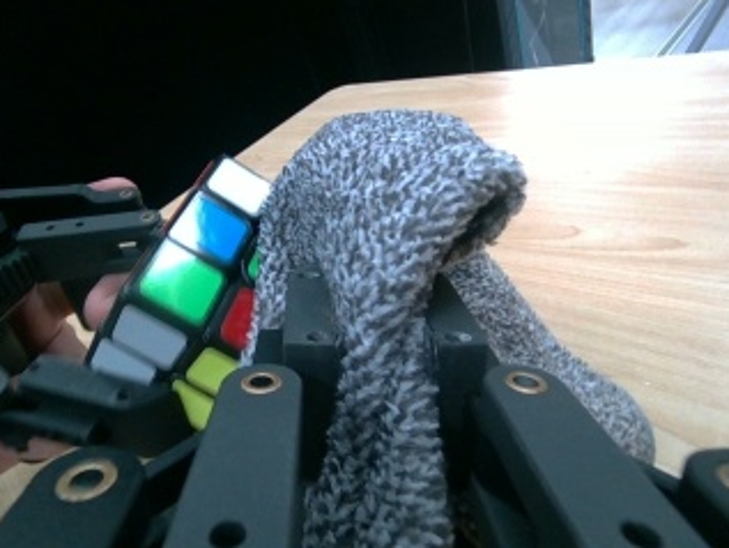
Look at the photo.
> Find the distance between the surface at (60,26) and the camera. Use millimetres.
840 millimetres
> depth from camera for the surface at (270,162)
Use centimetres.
53.9 centimetres
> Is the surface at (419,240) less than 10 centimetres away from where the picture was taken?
Yes
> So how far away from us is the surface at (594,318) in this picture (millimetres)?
243 millimetres
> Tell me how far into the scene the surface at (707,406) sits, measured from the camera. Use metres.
0.195 metres
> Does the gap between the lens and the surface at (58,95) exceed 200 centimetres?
No
